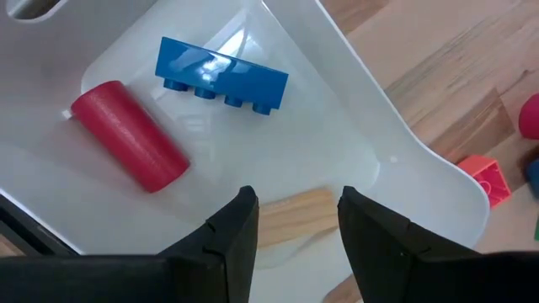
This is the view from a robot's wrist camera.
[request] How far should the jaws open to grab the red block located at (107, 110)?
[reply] Looks like 1.1 in.
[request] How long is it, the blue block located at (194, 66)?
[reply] Around 2.5 in long.
